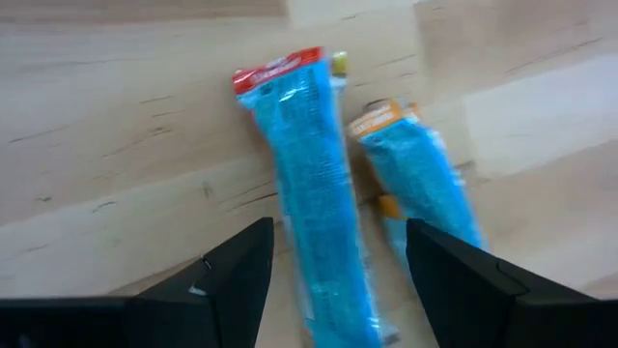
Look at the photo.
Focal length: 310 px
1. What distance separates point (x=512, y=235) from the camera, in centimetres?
15.5 centimetres
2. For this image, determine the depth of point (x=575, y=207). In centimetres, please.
16.2 centimetres
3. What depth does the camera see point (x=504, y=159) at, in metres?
0.150 metres
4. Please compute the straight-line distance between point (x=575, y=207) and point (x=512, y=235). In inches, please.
1.6 inches
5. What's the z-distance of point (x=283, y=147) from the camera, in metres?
0.104 metres
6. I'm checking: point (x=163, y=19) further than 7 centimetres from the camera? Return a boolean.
true
